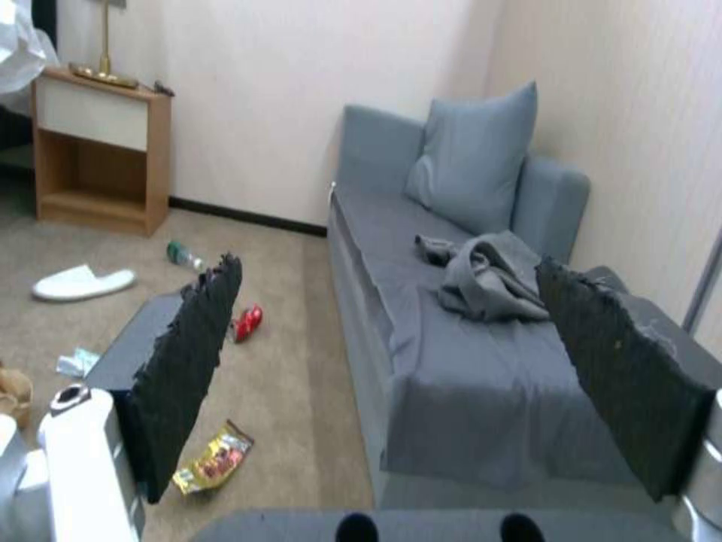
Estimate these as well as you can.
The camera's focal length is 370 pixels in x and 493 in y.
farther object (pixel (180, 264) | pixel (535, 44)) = pixel (535, 44)
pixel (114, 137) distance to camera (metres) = 1.37
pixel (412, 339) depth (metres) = 0.65
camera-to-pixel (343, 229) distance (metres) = 1.29
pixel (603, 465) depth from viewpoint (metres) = 0.73
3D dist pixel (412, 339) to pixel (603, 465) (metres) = 0.45
